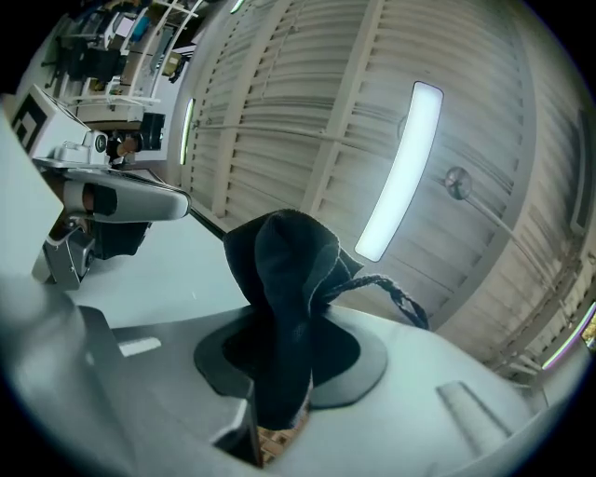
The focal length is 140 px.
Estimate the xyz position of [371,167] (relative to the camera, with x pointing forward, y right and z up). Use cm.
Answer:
(92.6, 57.0, 52.0)

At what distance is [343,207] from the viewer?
1118 mm

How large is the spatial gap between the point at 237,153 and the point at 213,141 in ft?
2.385

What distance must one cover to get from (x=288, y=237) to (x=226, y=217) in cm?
220.0

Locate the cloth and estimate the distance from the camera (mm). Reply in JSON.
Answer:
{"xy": [285, 279], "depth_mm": 86}

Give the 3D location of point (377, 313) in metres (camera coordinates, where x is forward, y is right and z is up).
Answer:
(1.172, 0.808, -0.760)

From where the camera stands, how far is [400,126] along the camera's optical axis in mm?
505

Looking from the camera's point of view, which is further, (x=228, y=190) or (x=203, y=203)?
(x=203, y=203)

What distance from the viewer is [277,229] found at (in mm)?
94

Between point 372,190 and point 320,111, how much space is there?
2.703 ft

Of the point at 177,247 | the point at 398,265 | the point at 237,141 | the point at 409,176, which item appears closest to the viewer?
the point at 177,247

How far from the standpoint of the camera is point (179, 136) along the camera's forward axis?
1985mm

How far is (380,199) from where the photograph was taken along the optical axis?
2.146 feet

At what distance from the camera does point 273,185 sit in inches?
56.92

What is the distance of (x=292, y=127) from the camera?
1.150 meters

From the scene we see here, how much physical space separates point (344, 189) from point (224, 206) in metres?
1.677

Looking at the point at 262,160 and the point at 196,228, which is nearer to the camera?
the point at 196,228

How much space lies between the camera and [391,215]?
645 mm
